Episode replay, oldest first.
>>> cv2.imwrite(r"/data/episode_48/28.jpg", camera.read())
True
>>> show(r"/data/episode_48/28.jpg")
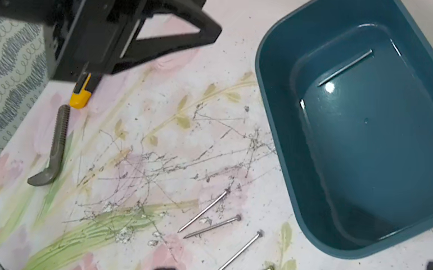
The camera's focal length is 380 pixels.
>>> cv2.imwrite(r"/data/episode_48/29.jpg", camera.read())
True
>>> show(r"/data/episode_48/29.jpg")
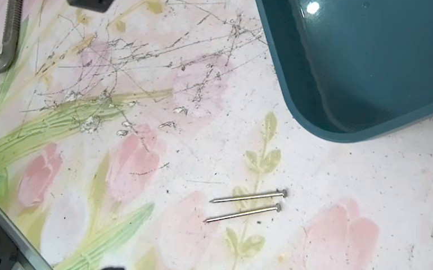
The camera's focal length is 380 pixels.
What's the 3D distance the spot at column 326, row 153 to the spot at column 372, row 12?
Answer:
About 125 millimeters.
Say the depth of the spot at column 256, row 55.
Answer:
About 369 millimeters.
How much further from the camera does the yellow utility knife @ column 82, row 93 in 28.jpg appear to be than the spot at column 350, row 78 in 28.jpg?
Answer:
About 259 millimeters.
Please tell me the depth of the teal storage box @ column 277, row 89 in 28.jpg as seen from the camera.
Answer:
About 414 millimeters.
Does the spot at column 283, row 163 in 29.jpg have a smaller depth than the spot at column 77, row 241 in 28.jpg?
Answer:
Yes.
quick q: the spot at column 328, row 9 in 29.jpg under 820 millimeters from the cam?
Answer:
Yes.
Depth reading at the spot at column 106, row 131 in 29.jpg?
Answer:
About 451 millimeters.
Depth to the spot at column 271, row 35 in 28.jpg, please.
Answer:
About 408 millimeters.
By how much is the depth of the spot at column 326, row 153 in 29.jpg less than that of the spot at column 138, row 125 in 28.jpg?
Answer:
265 millimeters.
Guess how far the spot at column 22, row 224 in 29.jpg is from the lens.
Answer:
About 483 millimeters.
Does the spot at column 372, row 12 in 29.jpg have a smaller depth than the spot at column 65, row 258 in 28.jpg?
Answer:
Yes.
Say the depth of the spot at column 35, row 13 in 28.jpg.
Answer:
About 216 millimeters.
